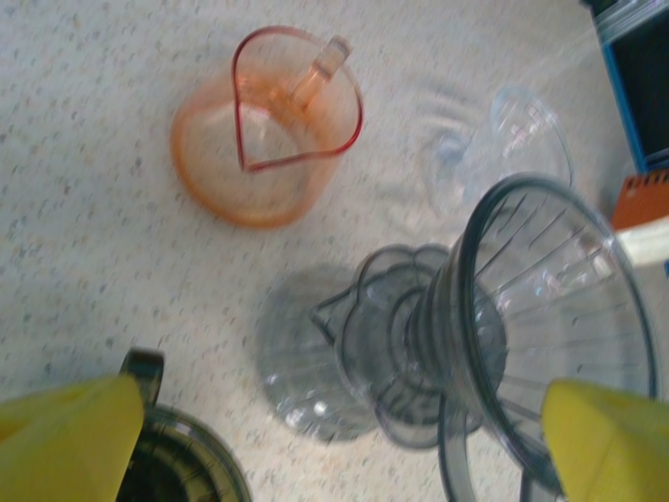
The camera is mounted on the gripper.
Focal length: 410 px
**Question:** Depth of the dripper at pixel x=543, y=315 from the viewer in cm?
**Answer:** 18.2cm

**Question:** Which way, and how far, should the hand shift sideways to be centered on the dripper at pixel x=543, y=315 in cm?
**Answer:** 9.1cm right

